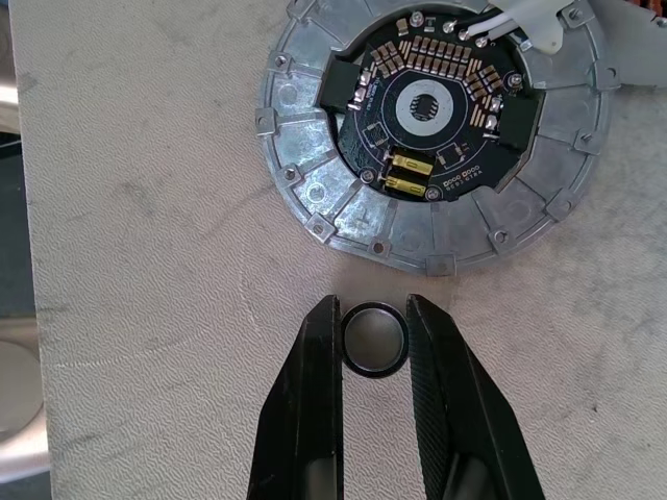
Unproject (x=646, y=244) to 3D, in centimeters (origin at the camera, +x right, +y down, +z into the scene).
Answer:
(8.2, -0.1, 10.5)

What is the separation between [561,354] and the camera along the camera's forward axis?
101 millimetres

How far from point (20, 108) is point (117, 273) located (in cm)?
5.8

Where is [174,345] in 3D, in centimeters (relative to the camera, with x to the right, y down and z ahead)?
(-3.9, 2.4, 10.3)

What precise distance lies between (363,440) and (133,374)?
5.9 centimetres

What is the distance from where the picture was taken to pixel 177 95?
0.116 meters

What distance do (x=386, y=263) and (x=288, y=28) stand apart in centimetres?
6.4

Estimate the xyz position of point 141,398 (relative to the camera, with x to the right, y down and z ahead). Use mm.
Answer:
(-46, 37, 101)

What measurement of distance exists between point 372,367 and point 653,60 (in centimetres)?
10.8

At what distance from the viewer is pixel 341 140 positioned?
10.3 cm

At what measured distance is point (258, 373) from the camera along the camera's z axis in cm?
10.1

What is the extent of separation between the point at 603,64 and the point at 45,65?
0.148 m

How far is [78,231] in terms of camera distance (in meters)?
0.108

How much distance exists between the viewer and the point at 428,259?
0.323ft

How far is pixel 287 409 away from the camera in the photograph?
0.218 feet

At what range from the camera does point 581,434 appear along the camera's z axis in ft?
0.321

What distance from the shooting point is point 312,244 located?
0.106m

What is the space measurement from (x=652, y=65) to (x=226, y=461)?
149 mm
